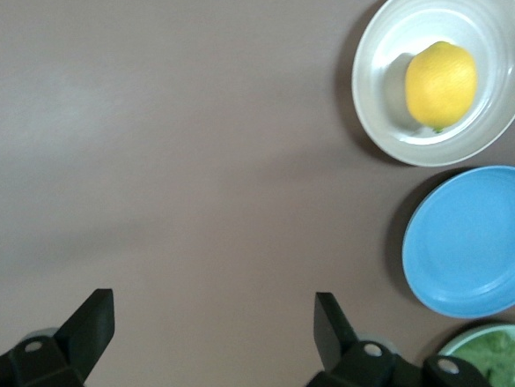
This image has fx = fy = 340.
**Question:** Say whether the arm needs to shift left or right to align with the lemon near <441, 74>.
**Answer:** Right.

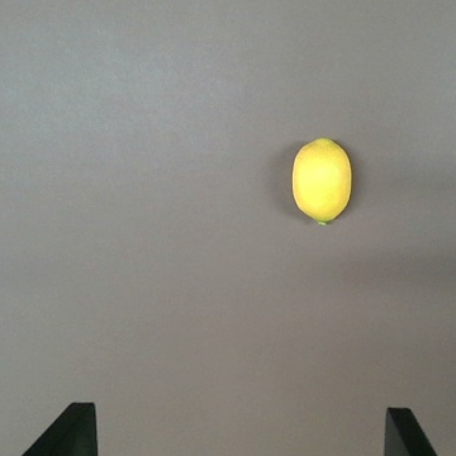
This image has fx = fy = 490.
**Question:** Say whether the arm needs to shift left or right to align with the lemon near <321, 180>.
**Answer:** Right.

